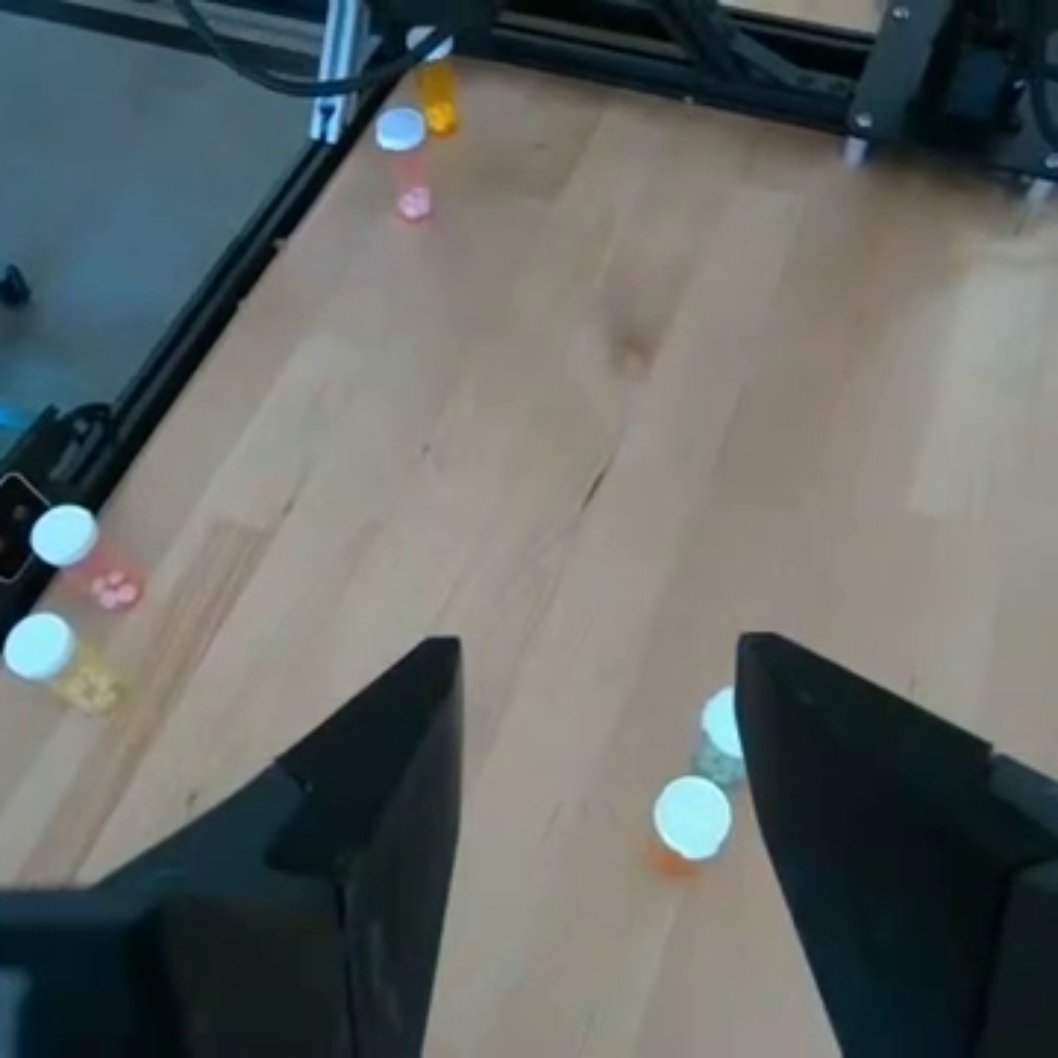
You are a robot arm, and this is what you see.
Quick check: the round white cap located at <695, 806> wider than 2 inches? No.
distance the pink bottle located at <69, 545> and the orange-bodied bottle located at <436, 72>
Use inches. About 14 inches.
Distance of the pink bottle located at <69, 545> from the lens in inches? About 16 inches.
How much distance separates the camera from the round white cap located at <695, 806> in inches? About 13 inches.
